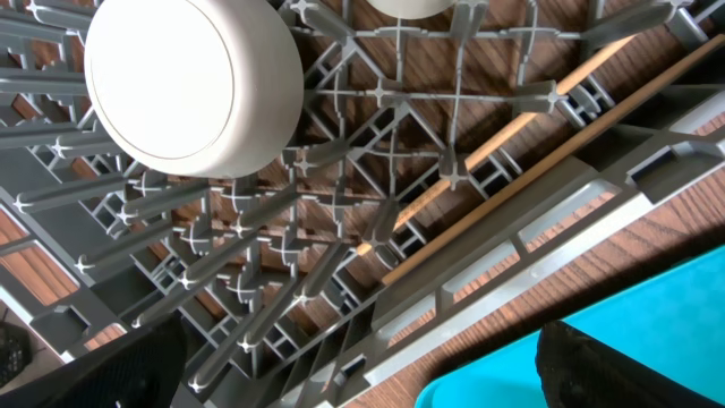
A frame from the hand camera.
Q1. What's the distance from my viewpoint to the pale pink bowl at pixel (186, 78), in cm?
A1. ~17.9 cm.

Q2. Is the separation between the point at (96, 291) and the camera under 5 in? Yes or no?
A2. No.

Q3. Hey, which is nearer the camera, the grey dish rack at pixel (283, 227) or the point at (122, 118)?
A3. The point at (122, 118).

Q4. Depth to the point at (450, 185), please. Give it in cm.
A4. ~24.3 cm.

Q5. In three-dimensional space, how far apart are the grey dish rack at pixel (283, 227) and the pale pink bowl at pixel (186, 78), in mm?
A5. ~139 mm.

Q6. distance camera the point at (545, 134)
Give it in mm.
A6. ~239 mm.

